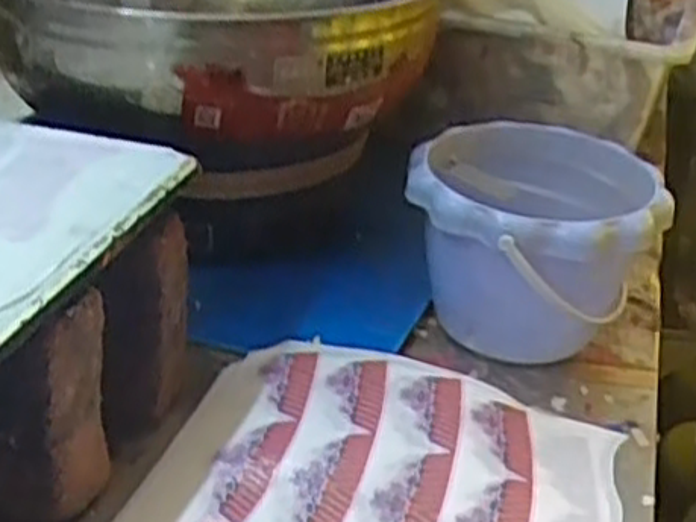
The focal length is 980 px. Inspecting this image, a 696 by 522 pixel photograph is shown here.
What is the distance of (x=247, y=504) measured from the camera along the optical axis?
20.06 inches

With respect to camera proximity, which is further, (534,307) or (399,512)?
(534,307)

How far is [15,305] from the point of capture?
0.407 meters

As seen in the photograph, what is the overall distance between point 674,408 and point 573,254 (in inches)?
30.85

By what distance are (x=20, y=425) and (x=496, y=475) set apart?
248mm

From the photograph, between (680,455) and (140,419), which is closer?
(140,419)

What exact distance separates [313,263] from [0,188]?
0.270m

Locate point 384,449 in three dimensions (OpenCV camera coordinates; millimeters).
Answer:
(20, 104, 543)

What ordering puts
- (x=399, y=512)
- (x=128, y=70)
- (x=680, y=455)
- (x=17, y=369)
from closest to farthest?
(x=17, y=369), (x=399, y=512), (x=128, y=70), (x=680, y=455)

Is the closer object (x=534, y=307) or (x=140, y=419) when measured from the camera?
(x=140, y=419)

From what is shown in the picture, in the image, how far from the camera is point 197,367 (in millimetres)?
596

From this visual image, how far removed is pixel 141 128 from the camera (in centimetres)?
59.1

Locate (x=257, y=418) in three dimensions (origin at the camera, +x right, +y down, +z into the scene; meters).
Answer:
(-0.052, 0.090, 0.565)

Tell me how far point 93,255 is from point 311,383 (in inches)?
7.64

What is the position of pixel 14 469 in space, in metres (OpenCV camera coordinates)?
(-0.156, 0.097, 0.457)

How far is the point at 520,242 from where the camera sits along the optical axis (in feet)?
1.837

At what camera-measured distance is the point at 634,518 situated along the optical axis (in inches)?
20.77

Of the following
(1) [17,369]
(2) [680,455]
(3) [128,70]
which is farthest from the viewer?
(2) [680,455]

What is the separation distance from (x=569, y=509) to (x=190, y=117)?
12.15 inches

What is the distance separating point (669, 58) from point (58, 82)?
1.829 feet

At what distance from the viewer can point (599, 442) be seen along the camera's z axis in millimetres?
579

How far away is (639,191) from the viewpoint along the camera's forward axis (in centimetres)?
67.9

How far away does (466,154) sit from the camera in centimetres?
69.7
